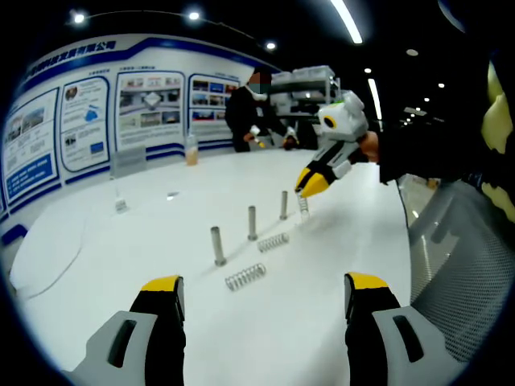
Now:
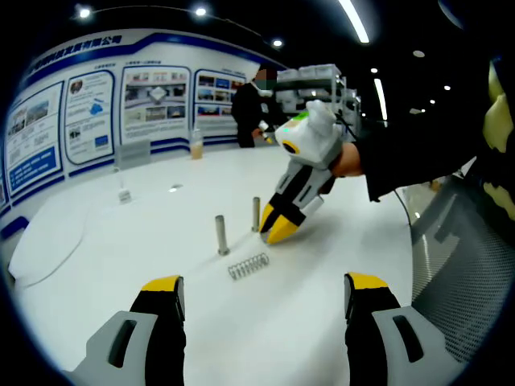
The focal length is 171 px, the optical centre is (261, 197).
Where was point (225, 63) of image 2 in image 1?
[219, 67]
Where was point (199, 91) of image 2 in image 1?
[193, 96]
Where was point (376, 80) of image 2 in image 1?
[370, 80]
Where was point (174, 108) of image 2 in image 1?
[168, 113]
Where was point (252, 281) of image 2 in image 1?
[249, 292]
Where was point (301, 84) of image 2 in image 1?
[295, 87]
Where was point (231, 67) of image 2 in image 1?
[225, 71]
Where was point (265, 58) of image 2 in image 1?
[259, 61]
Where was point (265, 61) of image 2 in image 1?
[259, 64]
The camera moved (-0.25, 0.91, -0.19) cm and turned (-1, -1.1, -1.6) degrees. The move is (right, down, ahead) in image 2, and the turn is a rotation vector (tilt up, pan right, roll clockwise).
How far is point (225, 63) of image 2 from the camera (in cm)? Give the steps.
In image 1: (219, 67)
Lens distortion: too large to triangulate
Depth ~ 205.9 cm
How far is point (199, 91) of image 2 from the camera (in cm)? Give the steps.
In image 1: (193, 96)
Lens distortion: too large to triangulate
Depth ~ 197.1 cm
